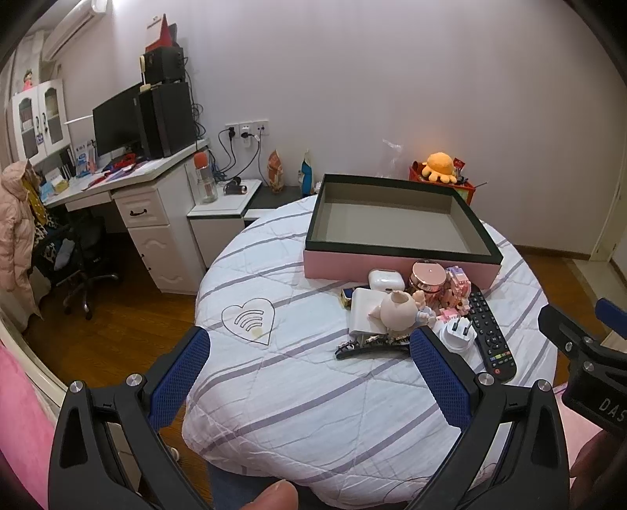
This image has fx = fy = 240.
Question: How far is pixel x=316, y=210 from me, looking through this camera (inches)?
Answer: 14.7

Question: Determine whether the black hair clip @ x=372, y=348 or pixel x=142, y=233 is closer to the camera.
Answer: black hair clip @ x=372, y=348

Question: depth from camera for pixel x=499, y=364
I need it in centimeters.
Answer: 18.9

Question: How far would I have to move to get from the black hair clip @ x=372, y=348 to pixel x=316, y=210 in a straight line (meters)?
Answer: 0.225

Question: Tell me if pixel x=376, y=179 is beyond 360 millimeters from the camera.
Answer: Yes

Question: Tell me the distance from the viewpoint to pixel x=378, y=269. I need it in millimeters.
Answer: 302

